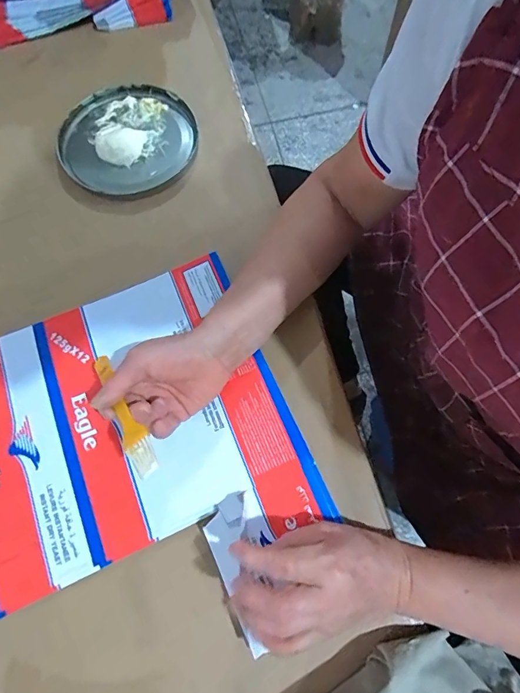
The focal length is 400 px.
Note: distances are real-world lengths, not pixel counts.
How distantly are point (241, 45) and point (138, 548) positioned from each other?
1888mm

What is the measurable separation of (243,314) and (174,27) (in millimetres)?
501

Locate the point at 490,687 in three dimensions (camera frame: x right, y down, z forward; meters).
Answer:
(0.186, 0.275, 0.326)

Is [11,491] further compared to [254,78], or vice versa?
[254,78]

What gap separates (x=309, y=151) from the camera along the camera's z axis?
4.682 feet

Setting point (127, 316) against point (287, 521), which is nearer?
point (287, 521)

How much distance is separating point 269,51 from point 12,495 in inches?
72.09

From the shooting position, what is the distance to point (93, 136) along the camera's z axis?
51.2 centimetres

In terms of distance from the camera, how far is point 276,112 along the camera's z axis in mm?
1478

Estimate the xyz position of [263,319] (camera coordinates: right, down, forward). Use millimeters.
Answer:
(3, -25, 370)

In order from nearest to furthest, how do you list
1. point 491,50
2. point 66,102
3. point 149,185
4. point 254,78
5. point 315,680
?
point 491,50
point 315,680
point 149,185
point 66,102
point 254,78

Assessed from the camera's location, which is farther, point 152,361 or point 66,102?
point 66,102

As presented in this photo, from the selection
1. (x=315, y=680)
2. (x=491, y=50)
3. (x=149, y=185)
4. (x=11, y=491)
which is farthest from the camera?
(x=149, y=185)

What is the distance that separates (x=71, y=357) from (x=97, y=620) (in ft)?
0.763

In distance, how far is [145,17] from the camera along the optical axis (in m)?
0.572

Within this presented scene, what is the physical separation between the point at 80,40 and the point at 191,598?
2.358 feet

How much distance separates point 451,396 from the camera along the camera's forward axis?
1.301 feet

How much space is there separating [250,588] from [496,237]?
26.3cm

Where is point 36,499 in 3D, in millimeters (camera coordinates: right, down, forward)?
(-199, 136, 367)

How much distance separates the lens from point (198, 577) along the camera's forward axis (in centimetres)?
35.2

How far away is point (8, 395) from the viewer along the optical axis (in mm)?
395

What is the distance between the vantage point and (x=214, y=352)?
34.8 centimetres

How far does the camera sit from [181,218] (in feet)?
1.575
